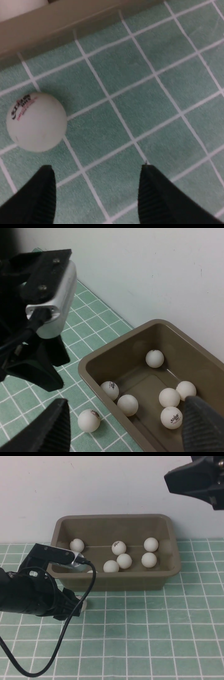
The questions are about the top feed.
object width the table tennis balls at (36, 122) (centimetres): 4.0
